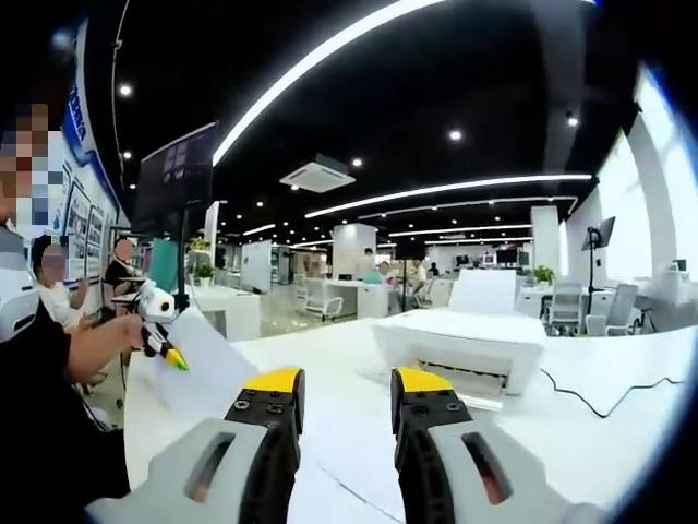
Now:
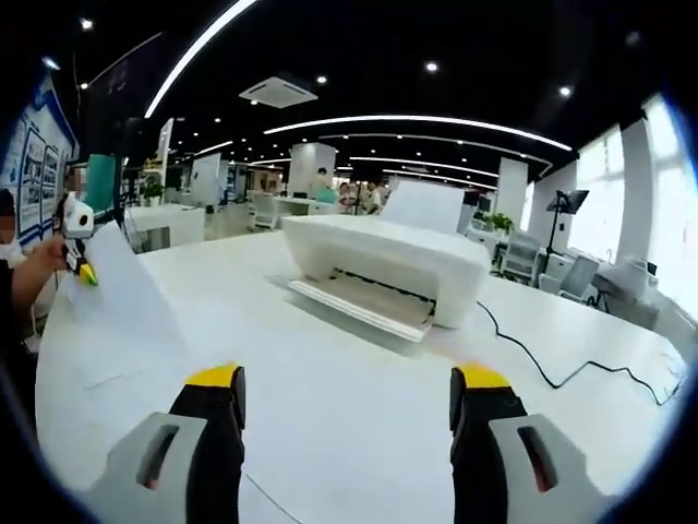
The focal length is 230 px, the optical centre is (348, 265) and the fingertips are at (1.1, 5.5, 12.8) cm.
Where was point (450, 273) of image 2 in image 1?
[520, 354]
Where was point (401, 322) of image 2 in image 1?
[482, 398]
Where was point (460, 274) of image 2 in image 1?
[526, 352]
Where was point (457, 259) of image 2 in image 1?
[524, 343]
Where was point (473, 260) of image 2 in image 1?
[536, 340]
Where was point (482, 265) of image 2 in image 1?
[543, 343]
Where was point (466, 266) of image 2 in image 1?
[530, 345]
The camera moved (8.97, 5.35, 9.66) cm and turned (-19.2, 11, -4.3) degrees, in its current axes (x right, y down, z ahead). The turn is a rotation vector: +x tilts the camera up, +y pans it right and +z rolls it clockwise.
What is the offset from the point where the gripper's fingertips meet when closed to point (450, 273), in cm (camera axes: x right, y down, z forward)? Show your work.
In image 1: (520, 354)
Lens distortion: too large to triangulate
Depth by eye ~ 31.1 cm
Right of the camera ~ 15.0 cm
Down from the camera ~ 1.2 cm
Offset = (right, down, depth) - fingertips = (15.0, 1.2, 31.1) - (1.1, 5.5, 12.8) = (13.9, -4.3, 18.3) cm
Between the fingers? no
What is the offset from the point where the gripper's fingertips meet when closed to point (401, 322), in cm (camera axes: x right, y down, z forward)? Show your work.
In image 1: (482, 398)
Lens distortion: too large to triangulate
Depth by eye ~ 36.8 cm
Right of the camera ~ 9.0 cm
Down from the camera ~ 9.5 cm
Offset = (right, down, depth) - fingertips = (9.0, 9.5, 36.8) - (1.1, 5.5, 12.8) = (7.9, 4.0, 24.0) cm
Between the fingers? no
